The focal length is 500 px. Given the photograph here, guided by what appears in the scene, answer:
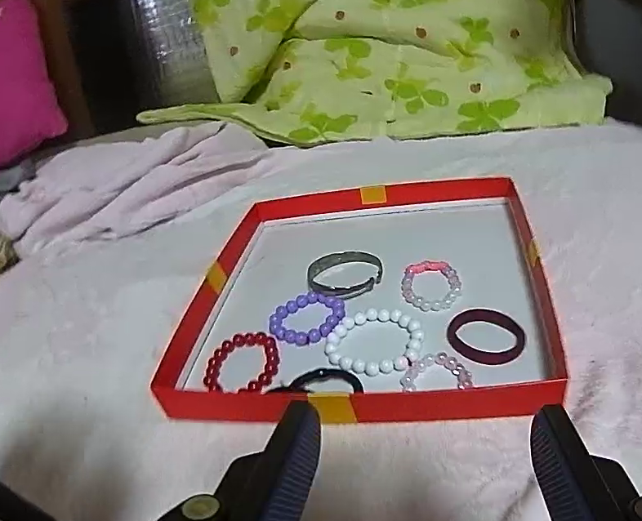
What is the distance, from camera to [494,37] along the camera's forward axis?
79.0cm

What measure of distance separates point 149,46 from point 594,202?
1044 mm

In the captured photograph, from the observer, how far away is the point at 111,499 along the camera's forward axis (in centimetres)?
28.5

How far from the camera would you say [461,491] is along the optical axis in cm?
23.8

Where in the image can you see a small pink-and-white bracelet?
(430, 284)

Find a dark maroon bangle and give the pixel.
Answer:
[485, 337]

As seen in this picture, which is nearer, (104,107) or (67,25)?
(67,25)

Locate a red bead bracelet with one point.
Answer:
(242, 362)

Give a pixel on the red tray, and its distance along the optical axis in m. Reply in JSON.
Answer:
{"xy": [363, 406], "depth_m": 0.281}

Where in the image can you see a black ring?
(323,375)

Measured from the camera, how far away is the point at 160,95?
114.5 centimetres

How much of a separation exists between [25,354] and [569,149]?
67.7 cm

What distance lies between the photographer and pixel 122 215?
2.228 ft

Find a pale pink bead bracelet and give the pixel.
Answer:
(436, 371)

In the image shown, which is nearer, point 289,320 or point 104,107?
point 289,320

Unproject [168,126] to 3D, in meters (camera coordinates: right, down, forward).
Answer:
(-0.277, -0.235, 0.844)

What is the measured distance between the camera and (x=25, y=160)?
0.831 m

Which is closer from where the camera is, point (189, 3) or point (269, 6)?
point (269, 6)

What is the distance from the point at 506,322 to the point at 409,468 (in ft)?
0.424

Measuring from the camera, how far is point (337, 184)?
602 millimetres

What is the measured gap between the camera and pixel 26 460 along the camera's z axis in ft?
1.078

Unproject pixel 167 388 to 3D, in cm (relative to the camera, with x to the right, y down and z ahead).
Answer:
(-10.3, 8.1, 31.0)

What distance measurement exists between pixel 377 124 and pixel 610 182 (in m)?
0.366
